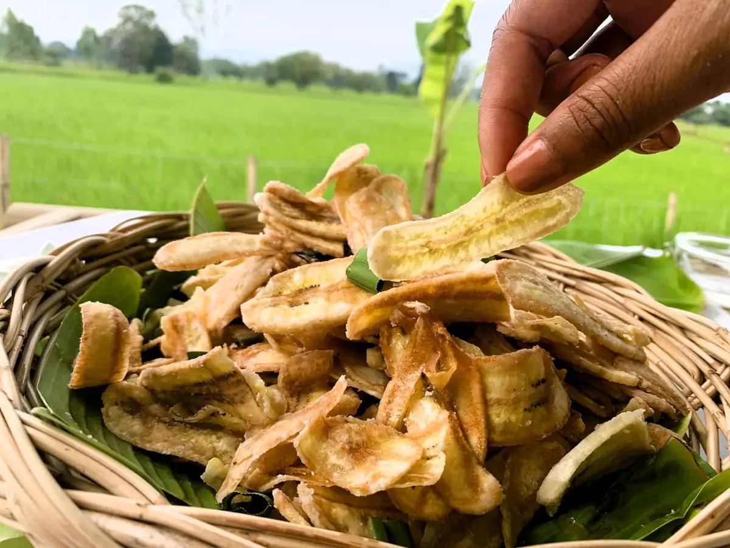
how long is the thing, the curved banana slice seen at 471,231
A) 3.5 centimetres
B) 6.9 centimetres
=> B
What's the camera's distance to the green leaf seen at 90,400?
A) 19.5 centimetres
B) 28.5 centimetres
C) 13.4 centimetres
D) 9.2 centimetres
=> B
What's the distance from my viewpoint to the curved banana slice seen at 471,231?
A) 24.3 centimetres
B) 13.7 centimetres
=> A
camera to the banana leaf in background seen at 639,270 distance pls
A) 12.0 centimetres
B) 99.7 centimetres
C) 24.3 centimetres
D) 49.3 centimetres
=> D
